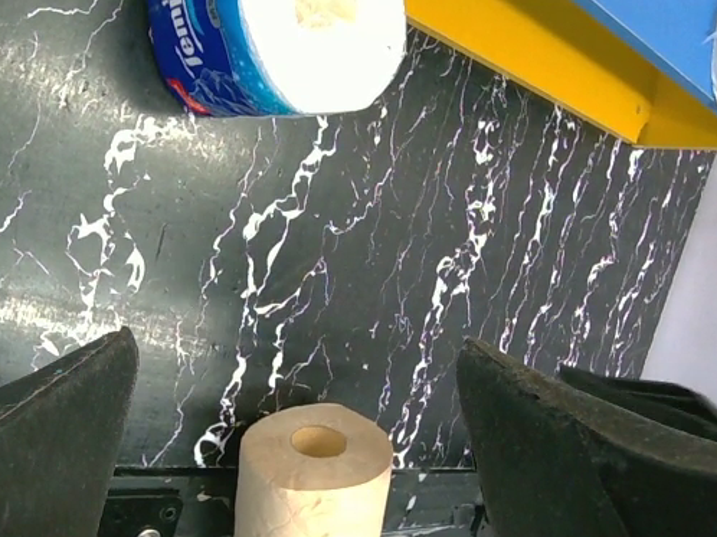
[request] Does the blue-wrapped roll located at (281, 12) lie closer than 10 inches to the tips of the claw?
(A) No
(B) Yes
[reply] B
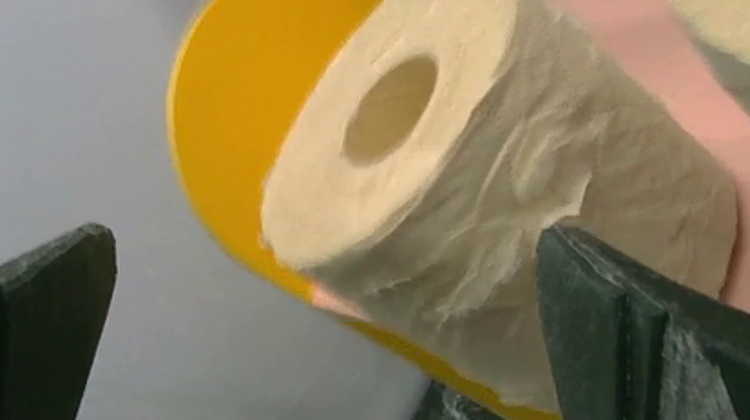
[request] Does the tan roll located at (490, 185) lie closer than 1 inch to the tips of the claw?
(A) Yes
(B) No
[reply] B
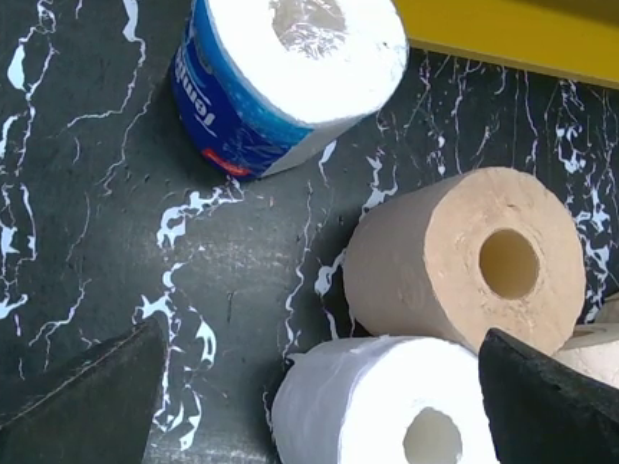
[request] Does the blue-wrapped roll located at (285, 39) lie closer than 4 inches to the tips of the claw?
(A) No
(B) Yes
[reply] A
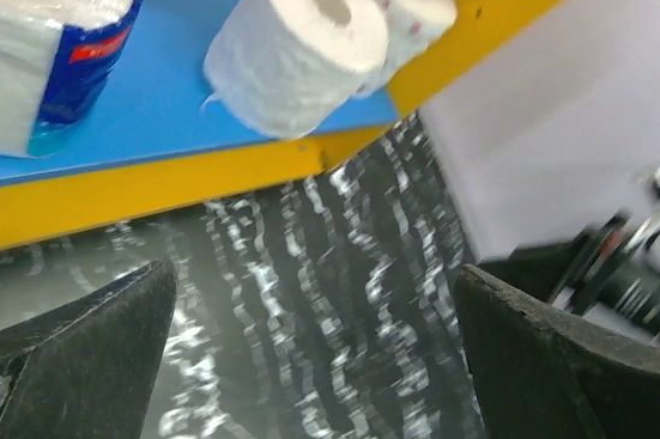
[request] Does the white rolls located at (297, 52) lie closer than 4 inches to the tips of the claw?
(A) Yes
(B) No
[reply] B
